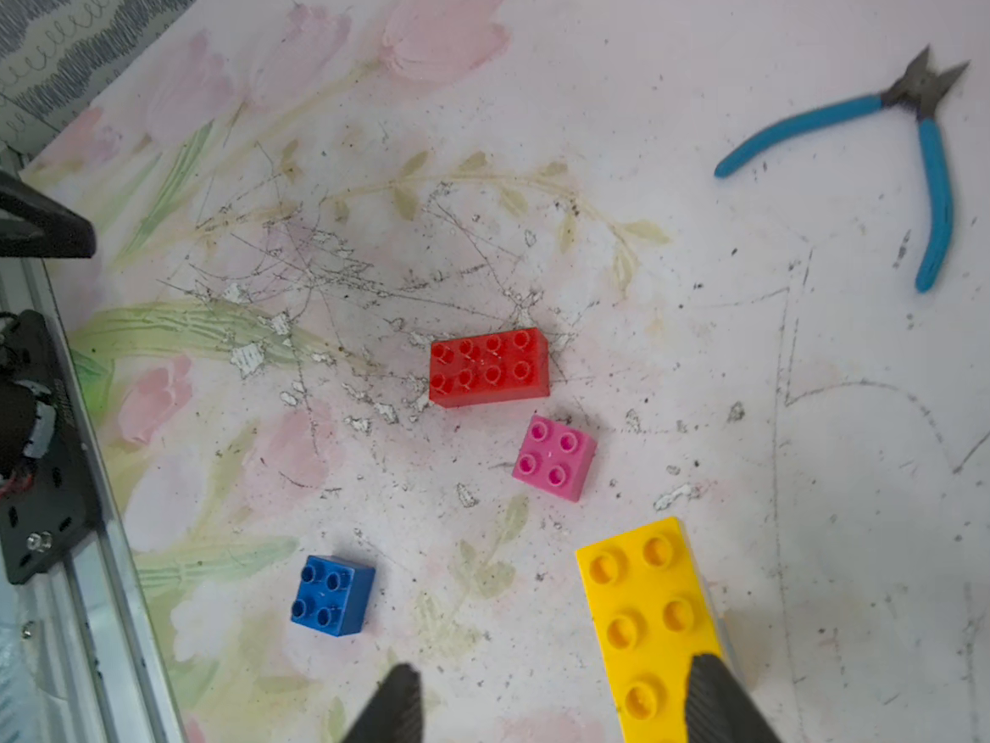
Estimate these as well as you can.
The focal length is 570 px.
Is the dark blue square brick located at (331,599)'s width under 8 centimetres? True or false?

True

Width across the pink brick located at (558,450), please. (in centimeters) No need to be exact.

3 centimetres

I need the actual distance from the dark blue square brick located at (331,599) to the oblong yellow studded plastic brick located at (642,588), not the on-screen one. (in centimeters) No need to be exact.

20 centimetres

At what distance from the camera does the oblong yellow studded plastic brick located at (642,588) appear in centimeters? No need to be exact.

16 centimetres

